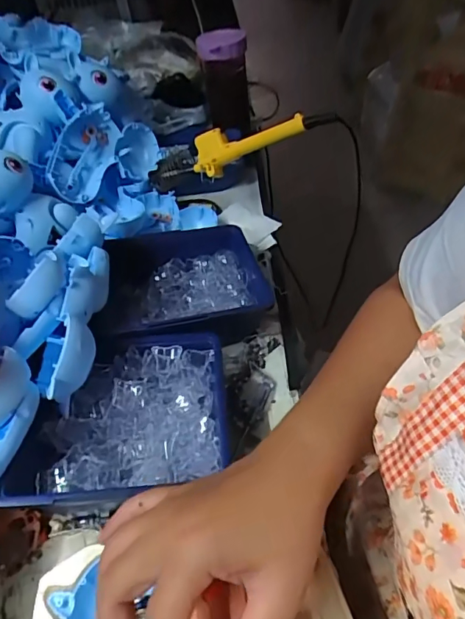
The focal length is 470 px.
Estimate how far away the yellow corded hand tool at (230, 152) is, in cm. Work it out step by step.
Edges: (193, 170), (300, 113)
Actual span across the view ≈ 13.7 cm
Span in pixels = sqrt((300 - 193)^2 + (170 - 113)^2) = 121 px
Depth = focal length * actual span / span in pixels = 470 * 13.7 / 121 = 53.2 cm
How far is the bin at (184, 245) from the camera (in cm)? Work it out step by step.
Edges: (91, 322), (273, 294)
Actual span across the view ≈ 18.8 cm
Span in pixels = sqrt((273 - 91)^2 + (322 - 294)^2) = 184 px
Depth = focal length * actual span / span in pixels = 470 * 18.8 / 184 = 48.0 cm
